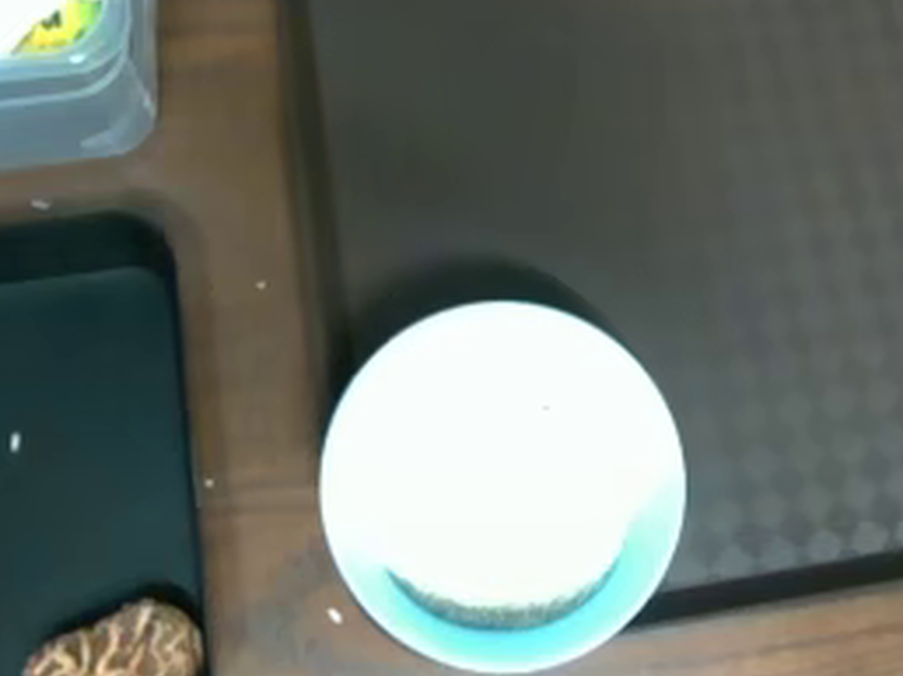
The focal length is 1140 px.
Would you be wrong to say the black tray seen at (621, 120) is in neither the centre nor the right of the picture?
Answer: yes
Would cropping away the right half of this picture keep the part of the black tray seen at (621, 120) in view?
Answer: no
